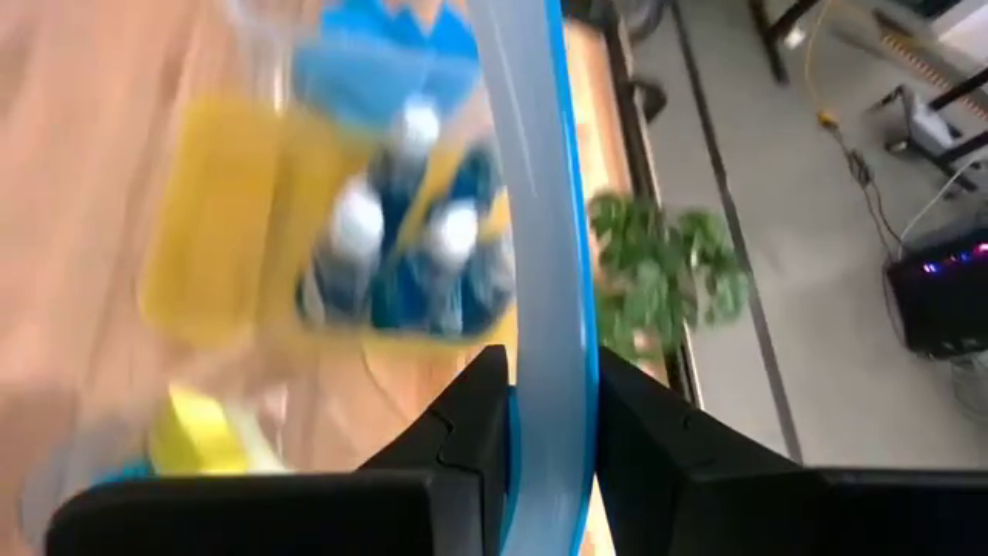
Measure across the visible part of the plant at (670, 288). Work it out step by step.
True size ≈ 13.2 cm
Opposite edges: (666, 211), (675, 350)
Size in the image = √((675 - 666)² + (350 - 211)²) = 139 px
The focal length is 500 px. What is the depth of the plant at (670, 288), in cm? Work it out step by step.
Depth = focal length · true size / size in the image = 500 · 13.2 / 139 = 47.5 cm
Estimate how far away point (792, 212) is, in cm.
234.8
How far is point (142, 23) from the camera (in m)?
0.440
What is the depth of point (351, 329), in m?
0.354
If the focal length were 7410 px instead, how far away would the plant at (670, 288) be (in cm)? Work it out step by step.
Depth = focal length · true size / size in the image = 7410 · 13.2 / 139 = 703.7 cm
